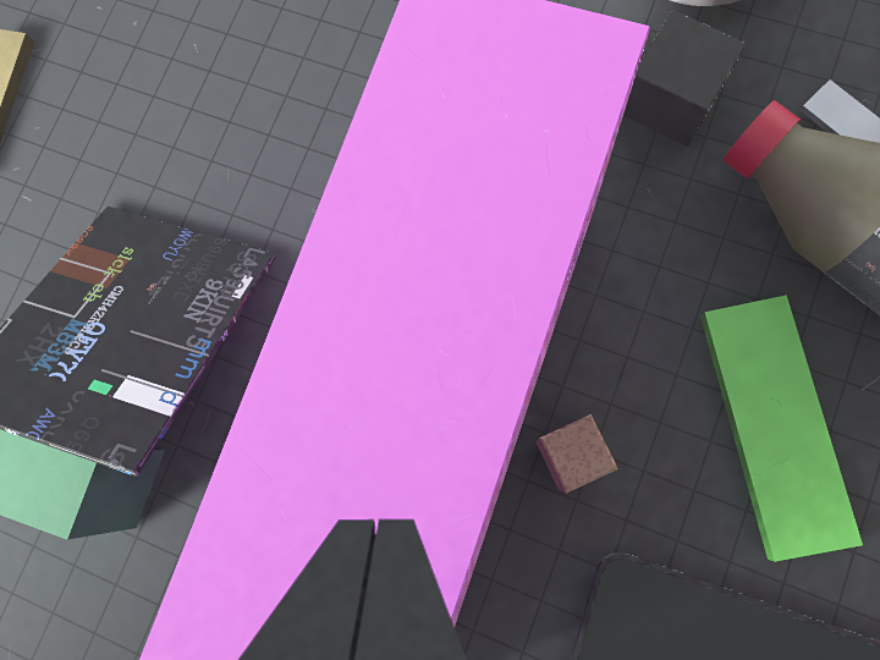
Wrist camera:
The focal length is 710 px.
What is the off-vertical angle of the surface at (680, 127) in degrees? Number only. 0
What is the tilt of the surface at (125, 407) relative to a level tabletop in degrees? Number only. 27
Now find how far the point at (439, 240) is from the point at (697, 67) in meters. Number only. 0.18
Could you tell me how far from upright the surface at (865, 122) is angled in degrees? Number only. 90
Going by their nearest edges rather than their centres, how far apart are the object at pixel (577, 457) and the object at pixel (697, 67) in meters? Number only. 0.14
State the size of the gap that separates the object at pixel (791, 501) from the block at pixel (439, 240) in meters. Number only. 0.06
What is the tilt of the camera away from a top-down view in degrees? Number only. 12
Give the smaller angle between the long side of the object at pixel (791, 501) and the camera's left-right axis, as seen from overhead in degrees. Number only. 79
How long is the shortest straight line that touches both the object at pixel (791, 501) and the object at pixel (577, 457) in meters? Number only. 0.06
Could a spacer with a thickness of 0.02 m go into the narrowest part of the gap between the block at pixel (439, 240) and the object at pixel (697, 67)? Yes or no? Yes.
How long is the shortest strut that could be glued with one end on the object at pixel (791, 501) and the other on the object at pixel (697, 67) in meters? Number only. 0.08
